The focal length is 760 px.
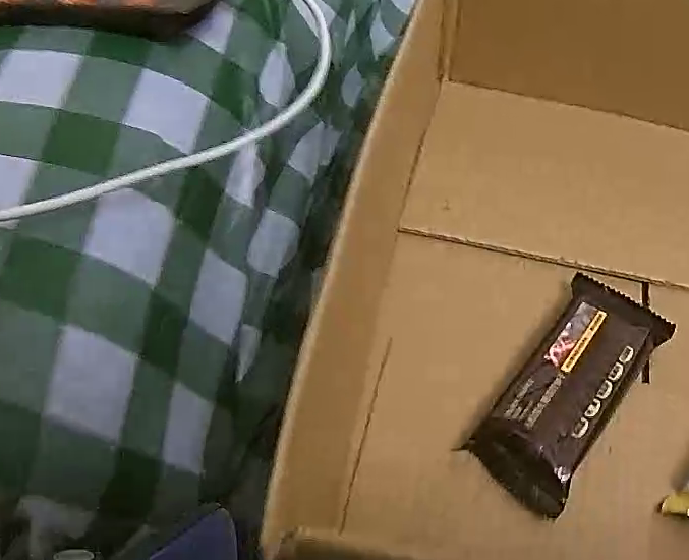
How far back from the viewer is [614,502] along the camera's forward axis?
0.988ft

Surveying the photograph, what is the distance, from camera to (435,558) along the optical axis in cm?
19.4

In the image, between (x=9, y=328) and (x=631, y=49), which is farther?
(x=631, y=49)

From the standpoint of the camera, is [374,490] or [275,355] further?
[275,355]

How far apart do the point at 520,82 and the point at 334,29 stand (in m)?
0.13

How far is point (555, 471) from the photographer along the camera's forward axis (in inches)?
11.61

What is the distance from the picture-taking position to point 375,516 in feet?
0.99

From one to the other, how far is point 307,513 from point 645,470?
0.16m

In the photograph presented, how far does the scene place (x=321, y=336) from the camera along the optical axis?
250 millimetres

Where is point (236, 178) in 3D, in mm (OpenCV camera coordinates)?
(-48, -44, 328)

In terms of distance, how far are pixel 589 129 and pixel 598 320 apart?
15.3 cm

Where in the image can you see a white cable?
(99, 188)

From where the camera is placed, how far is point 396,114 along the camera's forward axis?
336 millimetres

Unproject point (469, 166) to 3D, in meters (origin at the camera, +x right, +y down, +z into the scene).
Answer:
(0.069, -0.064, 0.420)

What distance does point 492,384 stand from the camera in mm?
340

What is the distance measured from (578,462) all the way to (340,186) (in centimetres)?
21.3

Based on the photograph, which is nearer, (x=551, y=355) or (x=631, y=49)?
(x=551, y=355)

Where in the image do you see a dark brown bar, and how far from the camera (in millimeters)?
[570,395], 316 millimeters

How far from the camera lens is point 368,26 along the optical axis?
18.83 inches
